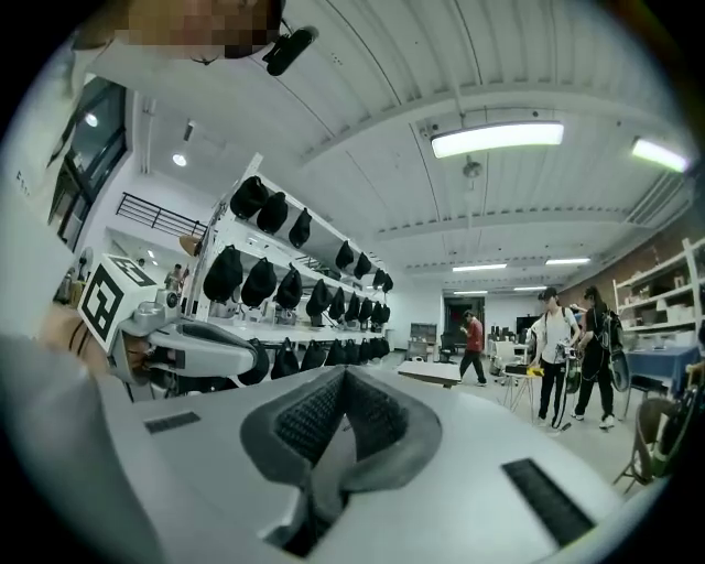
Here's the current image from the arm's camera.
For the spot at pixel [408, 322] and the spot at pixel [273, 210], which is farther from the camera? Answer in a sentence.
My answer is the spot at pixel [408, 322].

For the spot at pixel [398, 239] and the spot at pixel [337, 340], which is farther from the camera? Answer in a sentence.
My answer is the spot at pixel [398, 239].

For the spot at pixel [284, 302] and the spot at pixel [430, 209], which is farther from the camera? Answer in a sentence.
My answer is the spot at pixel [430, 209].

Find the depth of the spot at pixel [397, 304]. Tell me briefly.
Roughly 18.5 feet from the viewpoint.

